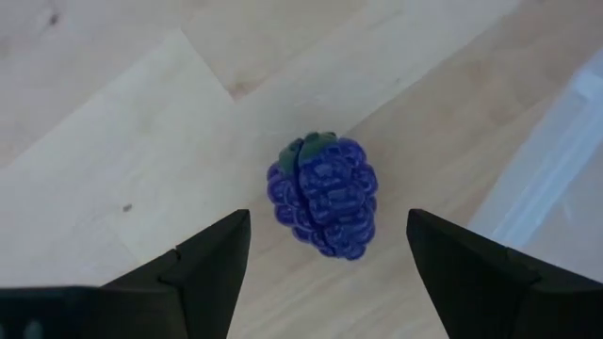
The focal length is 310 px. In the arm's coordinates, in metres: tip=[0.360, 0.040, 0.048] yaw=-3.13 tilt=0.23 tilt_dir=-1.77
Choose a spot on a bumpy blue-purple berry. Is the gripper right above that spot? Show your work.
Bumpy blue-purple berry: pixel (323, 196)
Going straight down, the gripper lands at: (327, 215)
Gap right in the image ≈ -0.001 m
Gap up in the image ≈ 0.008 m
Image right, in the arm's axes = (cos(yaw), sin(yaw)) = (cos(-3.13), sin(-3.13)) = (-1.000, -0.012)
Image up, in the arm's axes = (-sin(yaw), cos(yaw)) = (0.012, -1.000)
Move = gap right * image right + gap up * image up = -0.001 * (-1.000, -0.012) + 0.008 * (0.012, -1.000) = (0.001, -0.008) m
New position = tip + move = (0.360, 0.040) + (0.001, -0.008) = (0.361, 0.032) m
Length of the move = sqrt(0.001^2 + (-0.008)^2) = 0.008 m
Lined up (within 0.02 m)? 0.008 < 0.02, so yes
